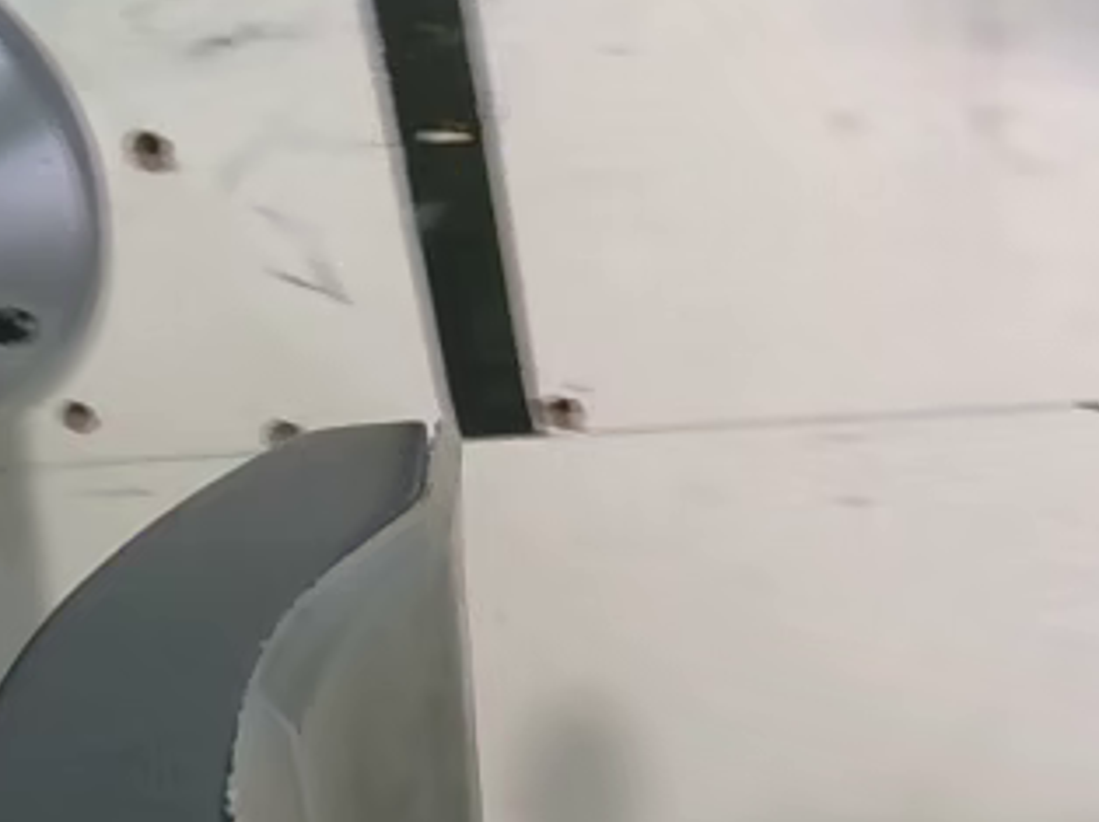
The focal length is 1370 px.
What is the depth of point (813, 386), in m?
0.291
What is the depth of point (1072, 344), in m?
0.276
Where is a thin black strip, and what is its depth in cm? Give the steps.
Position in the image: (421, 57)
Edge pixels: (389, 87), (475, 71)
Apparent span = sqrt((475 - 389)^2 + (87 - 71)^2) = 87 px
Real span ≈ 1.7 cm
Distance = focal length * real span / apparent span = 1370 * 1.7 / 87 = 26.8 cm
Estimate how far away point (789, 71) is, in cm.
25.6
